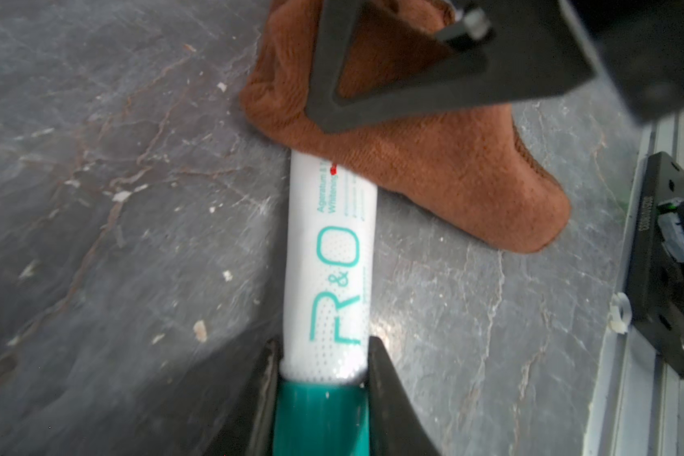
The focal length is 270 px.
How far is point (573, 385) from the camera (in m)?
0.140
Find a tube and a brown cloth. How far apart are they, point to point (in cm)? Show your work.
Tube: pixel (321, 424), depth ≈ 7.0 cm
Brown cloth: pixel (456, 160), depth ≈ 10.6 cm
Difference across the image ≈ 8.7 cm
Depth difference = 10.6 - 7.0 = 3.6 cm
Straight-line distance = √(difference across the image² + depth difference²) = √(8.7² + 3.6²) = 9.4 cm
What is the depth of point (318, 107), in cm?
9.9
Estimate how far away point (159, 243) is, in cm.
9.9
